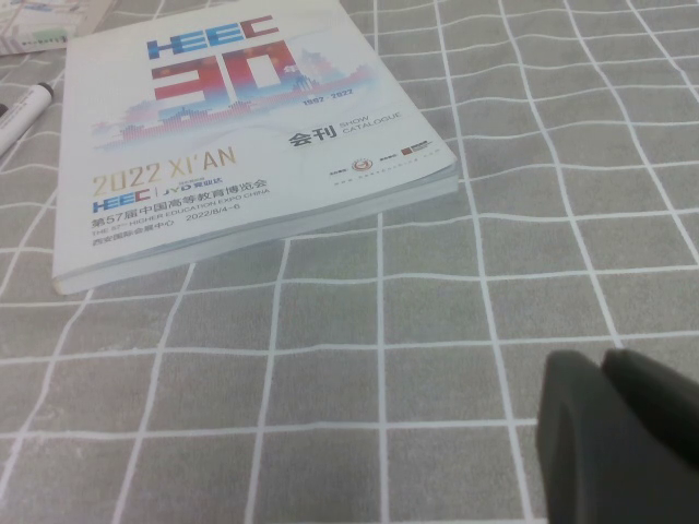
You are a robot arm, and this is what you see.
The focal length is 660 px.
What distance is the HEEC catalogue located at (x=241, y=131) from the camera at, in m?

The camera is separated from the HEEC catalogue located at (x=241, y=131) by 0.373m.

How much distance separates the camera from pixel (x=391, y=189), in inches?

In this image, the depth of pixel (x=391, y=189) is roughly 12.8in.

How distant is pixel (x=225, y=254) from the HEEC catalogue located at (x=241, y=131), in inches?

The direct distance between the HEEC catalogue located at (x=241, y=131) and pixel (x=225, y=254) works out to 3.4in.

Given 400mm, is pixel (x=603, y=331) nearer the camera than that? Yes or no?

Yes.

